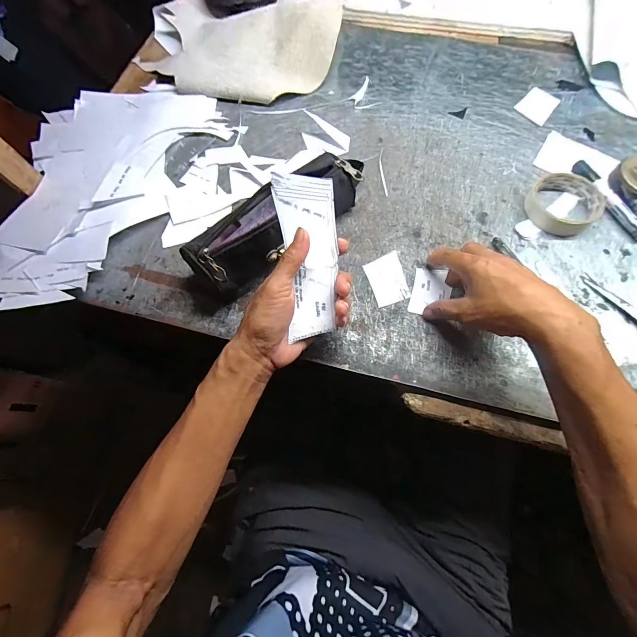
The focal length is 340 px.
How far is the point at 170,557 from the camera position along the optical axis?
0.300 m

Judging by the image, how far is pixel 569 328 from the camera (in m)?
0.265

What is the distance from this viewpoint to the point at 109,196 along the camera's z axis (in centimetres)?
43.8

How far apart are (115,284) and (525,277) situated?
1.466 feet

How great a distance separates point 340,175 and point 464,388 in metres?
0.278

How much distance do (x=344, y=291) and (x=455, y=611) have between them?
39.4 centimetres

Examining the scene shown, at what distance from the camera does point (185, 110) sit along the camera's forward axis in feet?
1.700

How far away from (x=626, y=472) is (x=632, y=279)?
0.270 metres

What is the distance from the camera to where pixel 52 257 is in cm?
41.2

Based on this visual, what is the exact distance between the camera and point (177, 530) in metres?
0.302

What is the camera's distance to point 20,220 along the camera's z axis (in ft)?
1.463

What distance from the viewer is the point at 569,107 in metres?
0.529

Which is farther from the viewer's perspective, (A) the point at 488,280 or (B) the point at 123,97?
(B) the point at 123,97

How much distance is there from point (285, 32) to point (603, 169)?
0.528m

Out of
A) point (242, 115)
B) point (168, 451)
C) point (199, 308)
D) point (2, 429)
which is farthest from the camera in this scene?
point (2, 429)

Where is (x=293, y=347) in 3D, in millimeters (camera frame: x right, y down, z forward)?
(-25, 29, 334)

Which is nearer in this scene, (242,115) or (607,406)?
(607,406)

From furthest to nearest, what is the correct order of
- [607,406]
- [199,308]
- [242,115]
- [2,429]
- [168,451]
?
[2,429] → [242,115] → [199,308] → [168,451] → [607,406]

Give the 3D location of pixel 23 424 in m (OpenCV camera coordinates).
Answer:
(-0.992, 0.357, 1.138)

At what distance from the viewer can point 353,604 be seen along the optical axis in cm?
35.6

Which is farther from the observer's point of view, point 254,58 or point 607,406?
point 254,58

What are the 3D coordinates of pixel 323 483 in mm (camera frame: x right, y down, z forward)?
(11, 344, 706)

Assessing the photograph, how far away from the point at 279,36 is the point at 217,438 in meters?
0.629
